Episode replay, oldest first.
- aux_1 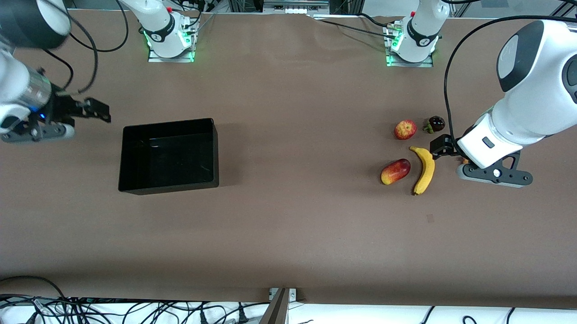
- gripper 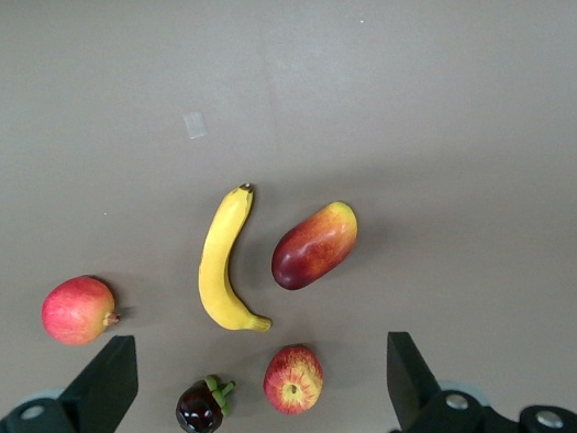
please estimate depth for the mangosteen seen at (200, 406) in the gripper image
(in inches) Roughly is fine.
It's 21 inches away.
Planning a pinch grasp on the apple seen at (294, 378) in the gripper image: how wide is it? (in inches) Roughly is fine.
That'd be about 3 inches.
